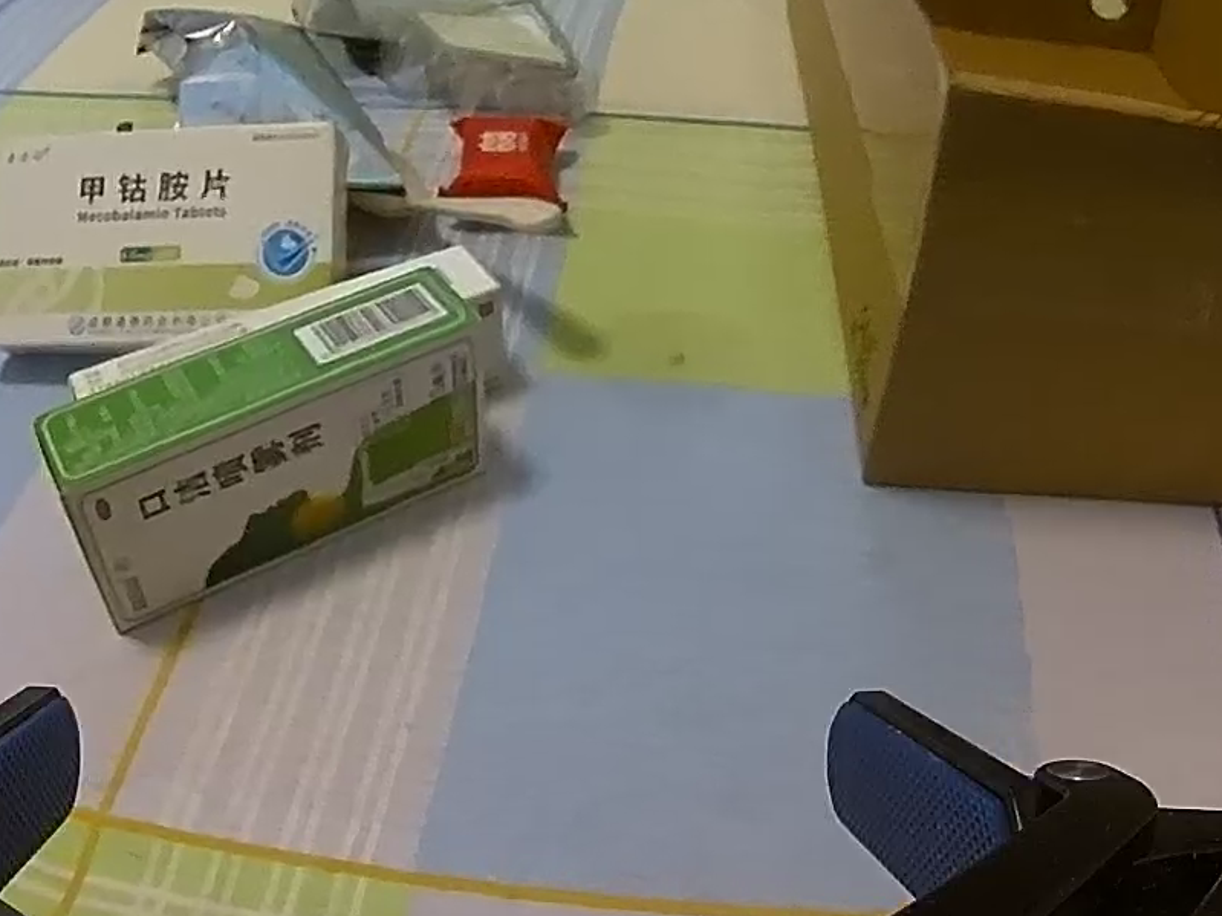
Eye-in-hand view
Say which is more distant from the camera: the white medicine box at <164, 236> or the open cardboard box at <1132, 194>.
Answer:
white medicine box
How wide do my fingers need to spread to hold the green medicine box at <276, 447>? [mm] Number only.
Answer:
60
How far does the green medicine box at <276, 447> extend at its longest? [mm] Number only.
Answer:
110
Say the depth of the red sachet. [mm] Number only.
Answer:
418
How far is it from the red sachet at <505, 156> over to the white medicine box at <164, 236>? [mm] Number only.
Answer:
135
